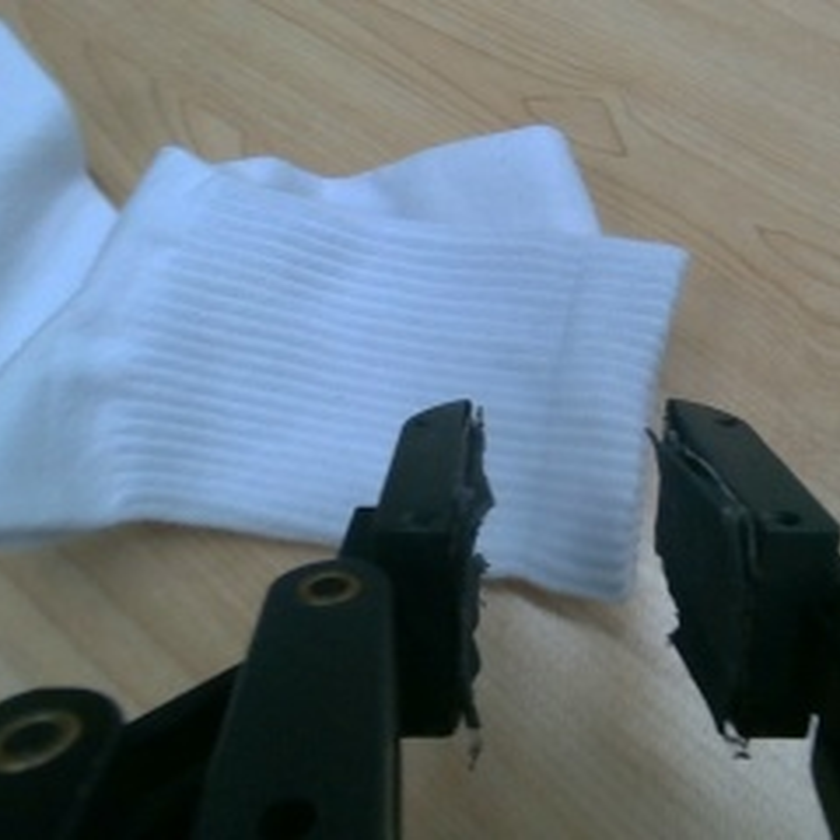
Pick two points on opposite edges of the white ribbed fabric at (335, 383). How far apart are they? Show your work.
True size ≈ 12.0 cm
Endpoints: (31, 341), (641, 427)
Size in pixels = √((641 − 31)² + (427 − 341)²) = 616 px
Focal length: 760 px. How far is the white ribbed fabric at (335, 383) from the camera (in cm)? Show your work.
Depth = focal length × true size ÷ size in pixels = 760 × 12.0 ÷ 616 = 14.8 cm
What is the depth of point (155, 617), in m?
0.152
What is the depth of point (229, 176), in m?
0.173
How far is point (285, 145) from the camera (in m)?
0.196
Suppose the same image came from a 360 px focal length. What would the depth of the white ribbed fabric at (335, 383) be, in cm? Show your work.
Depth = focal length × true size ÷ size in pixels = 360 × 12.0 ÷ 616 = 7.0 cm
